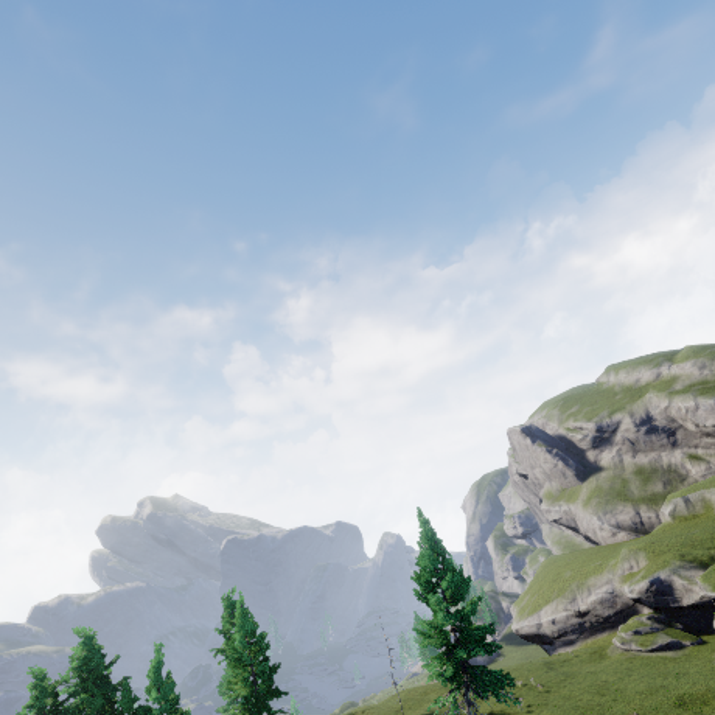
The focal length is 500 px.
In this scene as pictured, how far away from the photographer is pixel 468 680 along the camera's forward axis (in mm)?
27353

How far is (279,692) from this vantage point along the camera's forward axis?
35.6 meters

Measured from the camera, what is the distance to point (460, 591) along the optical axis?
2836 cm

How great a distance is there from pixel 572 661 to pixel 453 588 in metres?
26.4

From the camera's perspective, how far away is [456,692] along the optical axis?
2675 centimetres

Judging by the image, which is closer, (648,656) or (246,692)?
(246,692)

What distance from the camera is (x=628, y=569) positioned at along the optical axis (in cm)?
5142

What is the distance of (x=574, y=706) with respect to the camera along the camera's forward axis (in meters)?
35.6

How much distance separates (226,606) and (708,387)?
63.2 meters

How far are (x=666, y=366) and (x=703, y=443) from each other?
44.5 feet

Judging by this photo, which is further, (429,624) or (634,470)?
(634,470)

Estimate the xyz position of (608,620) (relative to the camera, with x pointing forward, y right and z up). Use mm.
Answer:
(50481, 25268, -27172)

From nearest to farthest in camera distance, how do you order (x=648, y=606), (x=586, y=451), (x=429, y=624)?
(x=429, y=624) → (x=648, y=606) → (x=586, y=451)

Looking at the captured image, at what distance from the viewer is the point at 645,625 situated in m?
45.0

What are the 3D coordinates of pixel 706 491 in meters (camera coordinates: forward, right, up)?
(55.32, 36.79, -14.86)

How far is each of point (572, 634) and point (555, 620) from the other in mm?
1982

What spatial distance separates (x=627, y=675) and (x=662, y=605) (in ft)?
33.4

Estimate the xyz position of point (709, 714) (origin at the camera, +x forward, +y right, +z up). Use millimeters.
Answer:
(31747, 22384, -23081)

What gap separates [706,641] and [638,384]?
41871 millimetres

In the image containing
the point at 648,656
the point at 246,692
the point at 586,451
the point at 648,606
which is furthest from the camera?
the point at 586,451

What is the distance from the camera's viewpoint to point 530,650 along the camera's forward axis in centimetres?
7375

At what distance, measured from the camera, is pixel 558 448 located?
80507 millimetres

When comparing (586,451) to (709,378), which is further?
(586,451)
